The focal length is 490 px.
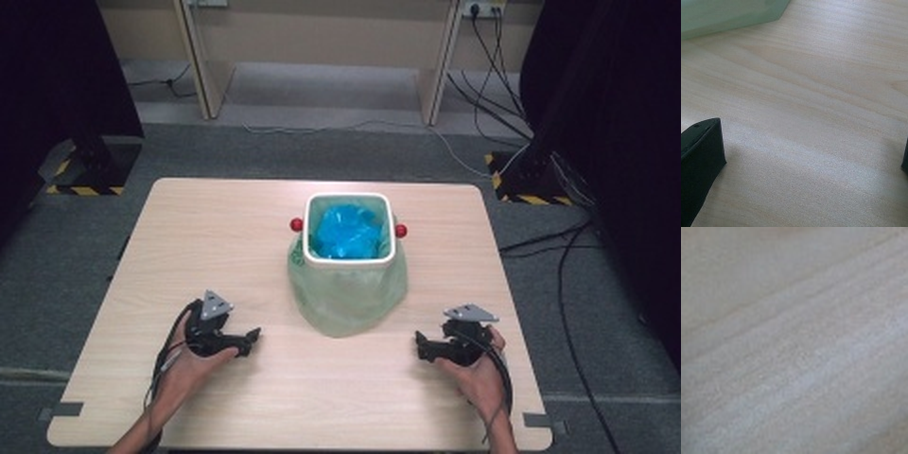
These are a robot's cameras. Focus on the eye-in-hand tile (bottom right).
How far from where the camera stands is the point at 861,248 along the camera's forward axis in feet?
0.399

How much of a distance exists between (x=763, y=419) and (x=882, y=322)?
35 mm

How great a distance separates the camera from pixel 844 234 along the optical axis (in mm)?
123

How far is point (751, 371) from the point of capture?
109 millimetres

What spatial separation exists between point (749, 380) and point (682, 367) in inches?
0.60

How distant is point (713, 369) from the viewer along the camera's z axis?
0.357ft

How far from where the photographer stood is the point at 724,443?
0.337 feet

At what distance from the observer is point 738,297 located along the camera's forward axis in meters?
0.115

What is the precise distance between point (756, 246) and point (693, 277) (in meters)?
0.018

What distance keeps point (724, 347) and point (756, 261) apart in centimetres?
2.3

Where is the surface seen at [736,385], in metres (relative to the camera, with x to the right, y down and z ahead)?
(-0.013, 0.009, 0.108)

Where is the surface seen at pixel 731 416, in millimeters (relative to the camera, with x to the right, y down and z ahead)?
(-13, 16, 105)

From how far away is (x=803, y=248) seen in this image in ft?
0.397

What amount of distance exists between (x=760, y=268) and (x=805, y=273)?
0.011 meters

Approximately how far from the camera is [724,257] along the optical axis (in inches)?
4.71

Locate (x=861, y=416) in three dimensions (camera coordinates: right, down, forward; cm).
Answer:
(1.4, 1.6, 10.6)

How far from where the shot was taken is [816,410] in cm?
10.6
